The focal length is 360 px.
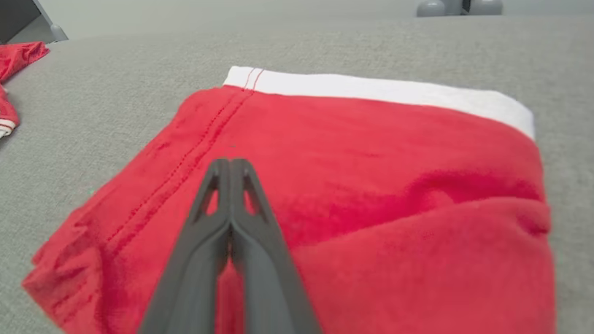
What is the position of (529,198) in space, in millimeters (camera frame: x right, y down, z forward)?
(74, 10, 127)

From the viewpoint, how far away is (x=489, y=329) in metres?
0.099

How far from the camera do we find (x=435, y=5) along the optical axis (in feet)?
1.748

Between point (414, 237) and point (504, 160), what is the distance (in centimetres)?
4.8

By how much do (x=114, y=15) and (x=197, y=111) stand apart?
804 millimetres

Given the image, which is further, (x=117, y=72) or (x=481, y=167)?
(x=117, y=72)

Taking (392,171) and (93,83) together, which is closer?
(392,171)

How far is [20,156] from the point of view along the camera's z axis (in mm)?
246

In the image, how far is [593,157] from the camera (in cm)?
16.8

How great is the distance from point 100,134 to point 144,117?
0.120 ft

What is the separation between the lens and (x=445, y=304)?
0.328ft

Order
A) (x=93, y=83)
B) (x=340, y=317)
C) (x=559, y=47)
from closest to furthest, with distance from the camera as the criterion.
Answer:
(x=340, y=317) < (x=559, y=47) < (x=93, y=83)

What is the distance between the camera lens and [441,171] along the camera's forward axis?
0.407ft

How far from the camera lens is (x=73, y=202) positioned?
0.201 meters

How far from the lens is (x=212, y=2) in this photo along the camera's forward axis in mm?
658

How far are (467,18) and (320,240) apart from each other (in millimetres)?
241

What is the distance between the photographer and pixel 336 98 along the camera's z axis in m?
0.157

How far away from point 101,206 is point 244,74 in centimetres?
9.4

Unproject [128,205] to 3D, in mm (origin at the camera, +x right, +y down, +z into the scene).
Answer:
(-64, 15, 128)

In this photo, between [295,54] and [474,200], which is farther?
[295,54]

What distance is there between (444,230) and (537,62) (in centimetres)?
16.7

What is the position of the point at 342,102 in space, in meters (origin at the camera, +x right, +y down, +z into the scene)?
(0.019, -0.028, 0.155)

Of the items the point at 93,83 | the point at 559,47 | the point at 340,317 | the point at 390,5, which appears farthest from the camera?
the point at 390,5
